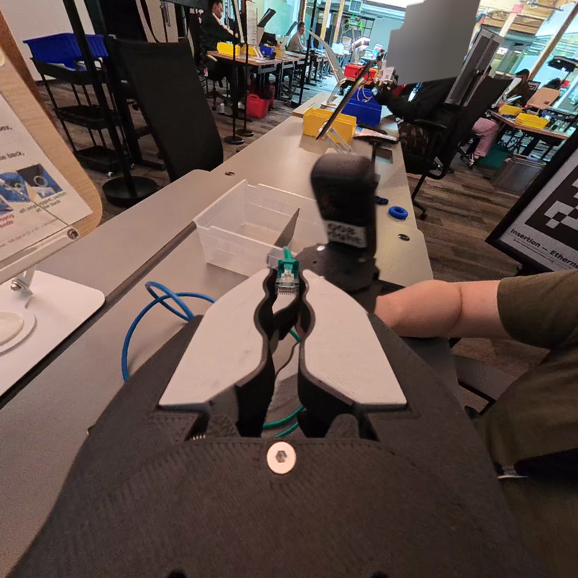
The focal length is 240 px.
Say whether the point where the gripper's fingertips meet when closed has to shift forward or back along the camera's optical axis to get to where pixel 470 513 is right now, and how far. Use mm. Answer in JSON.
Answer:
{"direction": "back", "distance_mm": 99}

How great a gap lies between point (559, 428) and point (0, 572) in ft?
1.81

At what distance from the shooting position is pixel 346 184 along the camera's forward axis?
16.0 centimetres

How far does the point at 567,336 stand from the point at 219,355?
438 mm

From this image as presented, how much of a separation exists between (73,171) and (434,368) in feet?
1.98

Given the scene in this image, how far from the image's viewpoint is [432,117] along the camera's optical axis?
1.78 meters

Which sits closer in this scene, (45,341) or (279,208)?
(45,341)

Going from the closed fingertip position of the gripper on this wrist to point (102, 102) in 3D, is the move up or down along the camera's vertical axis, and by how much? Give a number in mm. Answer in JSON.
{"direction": "up", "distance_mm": 1122}

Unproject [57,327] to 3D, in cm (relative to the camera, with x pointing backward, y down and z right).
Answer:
(-35.3, 5.6, -33.7)

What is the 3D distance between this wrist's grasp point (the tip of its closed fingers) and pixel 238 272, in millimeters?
362

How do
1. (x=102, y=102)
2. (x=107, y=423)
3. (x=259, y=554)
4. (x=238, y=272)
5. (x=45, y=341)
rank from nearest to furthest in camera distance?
(x=259, y=554) < (x=107, y=423) < (x=45, y=341) < (x=238, y=272) < (x=102, y=102)

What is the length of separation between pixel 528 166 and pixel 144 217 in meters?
4.48

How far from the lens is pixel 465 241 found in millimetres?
2219

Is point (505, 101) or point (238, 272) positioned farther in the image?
point (505, 101)

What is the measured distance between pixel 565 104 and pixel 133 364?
6.80 meters

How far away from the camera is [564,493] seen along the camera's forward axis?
24.6cm

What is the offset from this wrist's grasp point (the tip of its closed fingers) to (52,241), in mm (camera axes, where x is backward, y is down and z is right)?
(-134, -45, -271)

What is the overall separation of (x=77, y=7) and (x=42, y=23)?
0.53m

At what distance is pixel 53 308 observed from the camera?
374 mm

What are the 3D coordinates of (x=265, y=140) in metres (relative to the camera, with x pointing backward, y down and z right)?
(-1.215, -0.743, -0.117)

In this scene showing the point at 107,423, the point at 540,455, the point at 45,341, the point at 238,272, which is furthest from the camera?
the point at 238,272

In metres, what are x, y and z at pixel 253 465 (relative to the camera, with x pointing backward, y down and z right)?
(-0.049, 0.035, -0.007)

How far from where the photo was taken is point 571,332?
299 mm

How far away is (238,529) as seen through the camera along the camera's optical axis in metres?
0.04

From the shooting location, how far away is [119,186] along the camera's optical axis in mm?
1851

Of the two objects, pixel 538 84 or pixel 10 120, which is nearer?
pixel 10 120

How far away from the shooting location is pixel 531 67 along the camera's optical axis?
4271 mm
